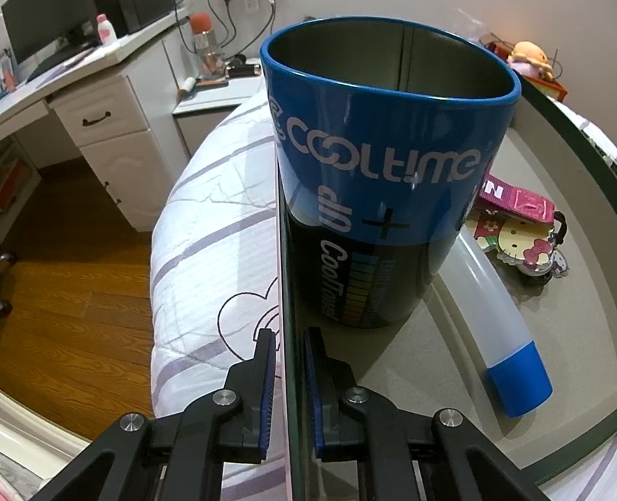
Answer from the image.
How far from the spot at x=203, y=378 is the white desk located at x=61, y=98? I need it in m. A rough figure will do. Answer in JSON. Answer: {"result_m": 0.93}
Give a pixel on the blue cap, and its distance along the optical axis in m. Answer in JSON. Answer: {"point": [520, 380], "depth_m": 0.10}
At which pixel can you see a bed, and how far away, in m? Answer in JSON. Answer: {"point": [204, 241], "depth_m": 0.17}
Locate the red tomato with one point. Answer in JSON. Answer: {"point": null}
